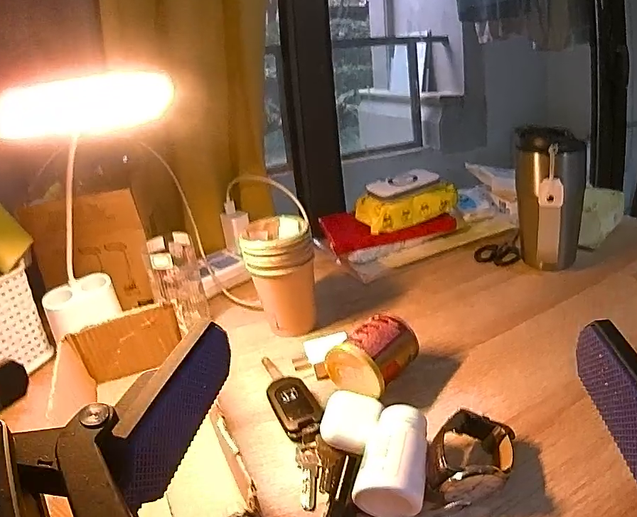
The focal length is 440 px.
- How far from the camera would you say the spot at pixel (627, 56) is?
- 32.7 inches.
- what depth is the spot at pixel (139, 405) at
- 3.3 inches.
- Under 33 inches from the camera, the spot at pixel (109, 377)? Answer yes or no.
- Yes.
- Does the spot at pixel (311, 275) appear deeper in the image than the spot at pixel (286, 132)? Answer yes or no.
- No.
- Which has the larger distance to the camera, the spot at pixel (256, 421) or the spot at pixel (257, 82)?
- The spot at pixel (257, 82).
